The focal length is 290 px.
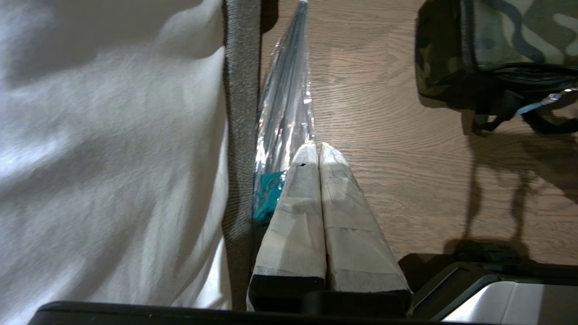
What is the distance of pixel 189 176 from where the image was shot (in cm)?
17.1

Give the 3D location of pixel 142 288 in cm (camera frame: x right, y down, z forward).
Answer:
(-6.7, 5.6, 13.2)

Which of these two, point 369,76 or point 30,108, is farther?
point 369,76

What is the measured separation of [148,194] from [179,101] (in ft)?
0.20

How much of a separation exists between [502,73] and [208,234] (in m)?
0.48

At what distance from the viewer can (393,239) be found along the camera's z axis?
1.960 ft

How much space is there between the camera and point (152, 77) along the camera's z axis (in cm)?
15.0

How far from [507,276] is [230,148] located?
353 mm

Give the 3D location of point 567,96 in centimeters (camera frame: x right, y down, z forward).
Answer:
(57.6, -14.4, 59.8)

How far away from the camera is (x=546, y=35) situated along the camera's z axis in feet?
1.38

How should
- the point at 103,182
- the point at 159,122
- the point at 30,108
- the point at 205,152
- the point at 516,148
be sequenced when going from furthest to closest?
the point at 516,148
the point at 205,152
the point at 159,122
the point at 103,182
the point at 30,108

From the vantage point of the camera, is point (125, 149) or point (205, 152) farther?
point (205, 152)

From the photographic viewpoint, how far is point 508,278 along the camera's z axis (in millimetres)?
337

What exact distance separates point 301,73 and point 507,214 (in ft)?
1.67

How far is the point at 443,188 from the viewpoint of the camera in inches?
23.45

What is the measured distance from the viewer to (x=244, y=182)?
392 mm

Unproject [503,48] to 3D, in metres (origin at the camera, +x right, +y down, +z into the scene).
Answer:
(0.314, -0.173, 0.423)

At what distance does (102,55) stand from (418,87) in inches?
23.98

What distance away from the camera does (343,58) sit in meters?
0.61

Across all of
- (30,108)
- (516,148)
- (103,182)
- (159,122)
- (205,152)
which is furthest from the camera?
(516,148)

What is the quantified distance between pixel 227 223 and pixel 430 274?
480 millimetres

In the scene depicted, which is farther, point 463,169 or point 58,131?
point 463,169

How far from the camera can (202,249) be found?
0.688 feet
